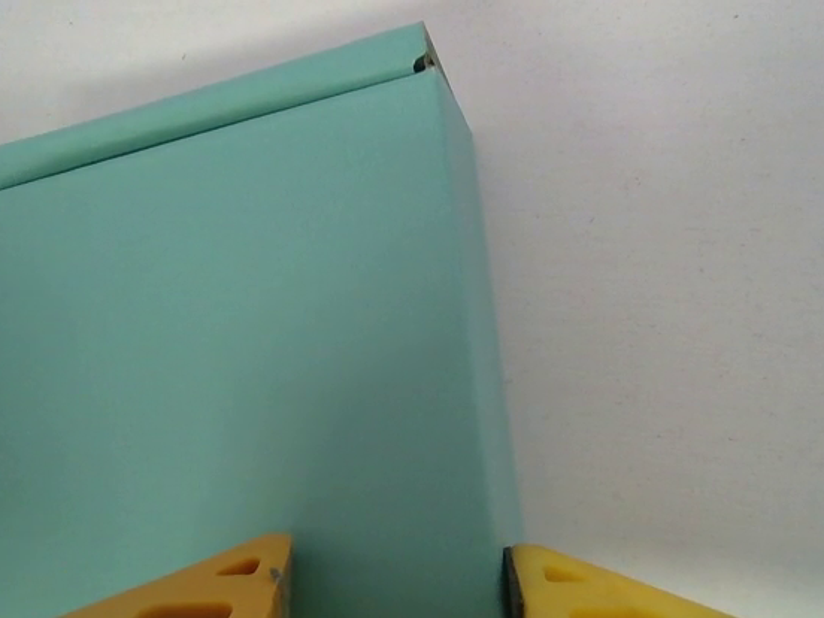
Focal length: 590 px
**If I want the jaws centered on the paper box seen at x=223, y=344 vertically in the wrist view, how far up or down do I go (centimetres)? Positive means down.**
-3.3

**find the forward offset of the paper box seen at x=223, y=344 from the fingertips along the gripper's axis
I need it in centimetres.**
1.9

**Could you work out how far sideways the hand needs to shift to line up with the paper box seen at x=223, y=344 (centimetres)? Use signs: + is right.**
-3.1

